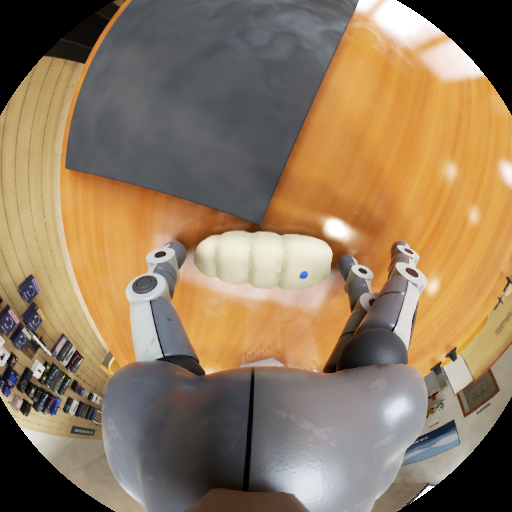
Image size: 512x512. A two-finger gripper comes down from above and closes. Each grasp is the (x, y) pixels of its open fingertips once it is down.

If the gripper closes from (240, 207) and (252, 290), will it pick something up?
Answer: Yes

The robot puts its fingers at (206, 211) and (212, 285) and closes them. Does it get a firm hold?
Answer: No

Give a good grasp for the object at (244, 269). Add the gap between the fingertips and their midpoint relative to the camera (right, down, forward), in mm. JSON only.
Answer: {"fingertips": [[238, 286], [264, 211]], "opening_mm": 82, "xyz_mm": [-6, -2, 157]}

